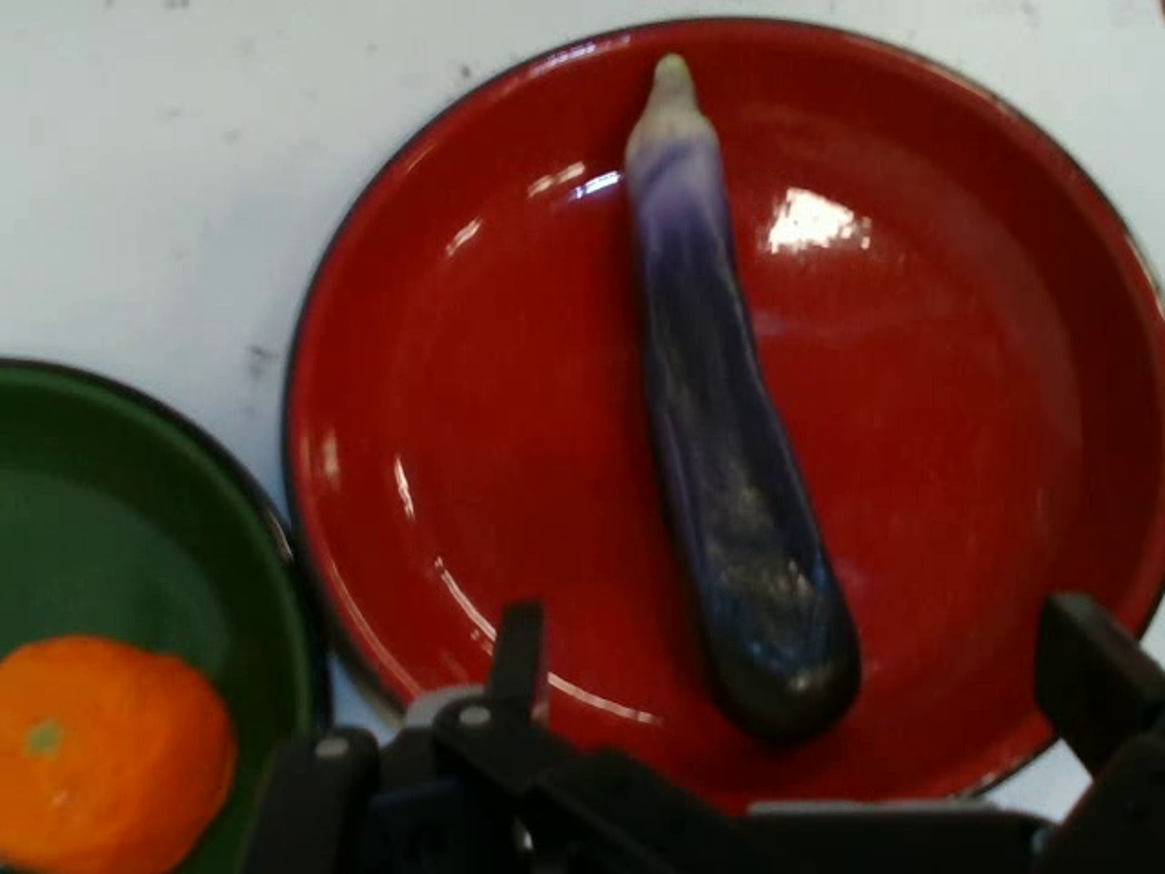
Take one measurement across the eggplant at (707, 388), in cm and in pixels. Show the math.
Real size ≈ 18.1 cm
Endpoints: (634, 127), (807, 738)
Size in pixels = √((807 − 634)² + (738 − 127)²) = 635 px
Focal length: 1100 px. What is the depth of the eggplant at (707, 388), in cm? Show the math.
Distance = focal length × real size ÷ size in pixels = 1100 × 18.1 ÷ 635 = 31.4 cm
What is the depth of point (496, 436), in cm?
33.2
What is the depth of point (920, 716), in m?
0.291
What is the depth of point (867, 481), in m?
0.321
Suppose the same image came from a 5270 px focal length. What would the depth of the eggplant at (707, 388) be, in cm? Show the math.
Distance = focal length × real size ÷ size in pixels = 5270 × 18.1 ÷ 635 = 150.2 cm
